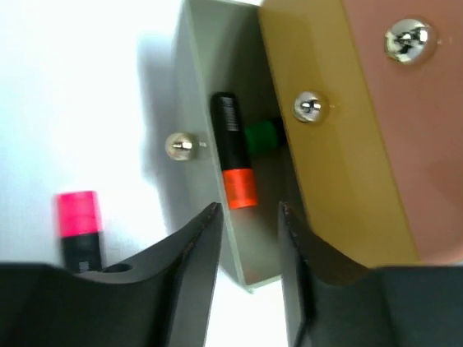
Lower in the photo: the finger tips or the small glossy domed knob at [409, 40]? the finger tips
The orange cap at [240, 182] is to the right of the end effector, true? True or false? false
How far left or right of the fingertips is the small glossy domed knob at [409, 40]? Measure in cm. 7.2 to the right
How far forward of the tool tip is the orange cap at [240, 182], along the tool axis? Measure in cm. 8.4
